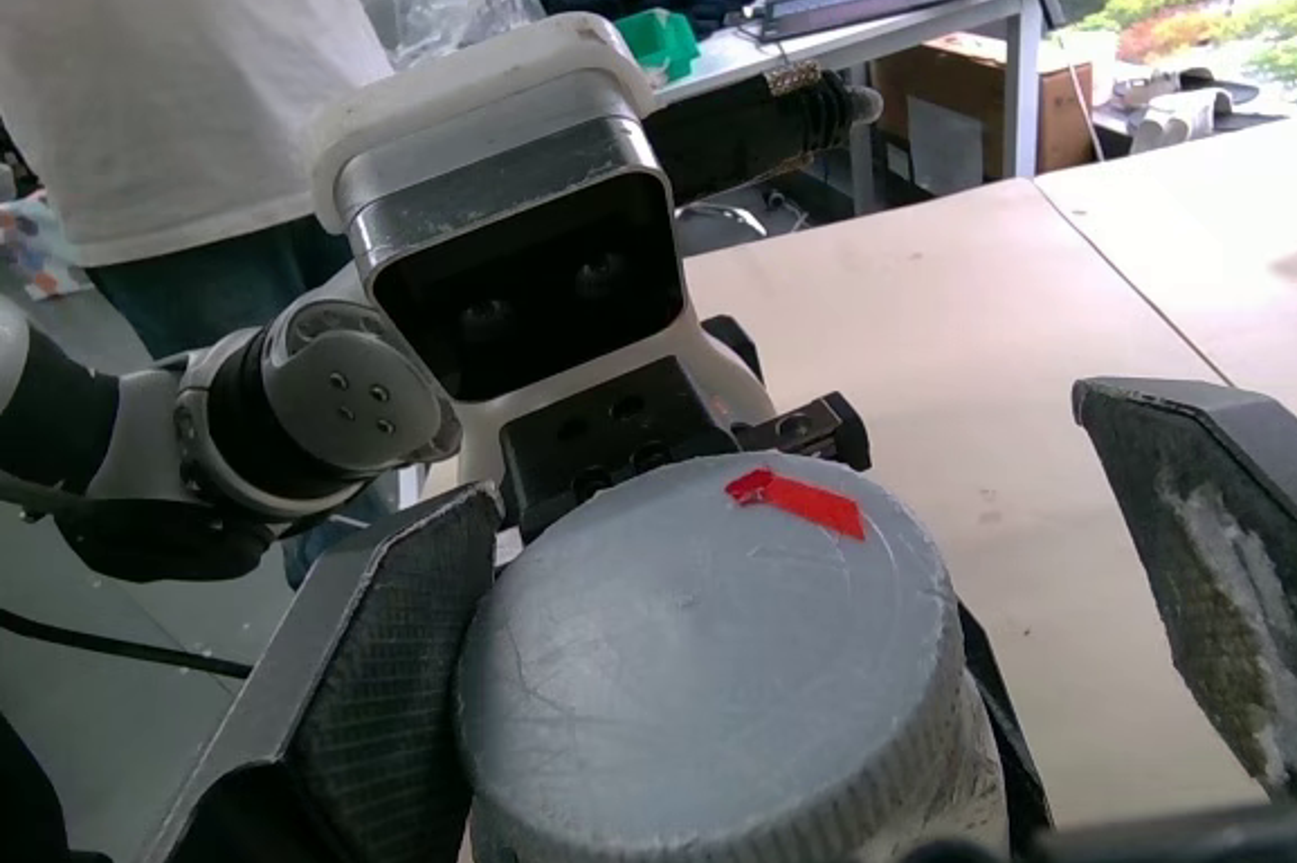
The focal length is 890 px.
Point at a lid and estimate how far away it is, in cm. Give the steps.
Location: (709, 675)
Endpoints: (457, 711), (963, 640)
Size in pixels = sqrt((963 - 457)**2 + (711 - 640)**2) = 511 px
Real size ~ 4.5 cm
Distance = focal length * real size / size in pixels = 890 * 4.5 / 511 = 7.8 cm
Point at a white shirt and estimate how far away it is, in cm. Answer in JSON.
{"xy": [192, 70], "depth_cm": 88.9}
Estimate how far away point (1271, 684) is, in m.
0.067
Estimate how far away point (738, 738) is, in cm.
7.6
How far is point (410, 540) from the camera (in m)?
0.080
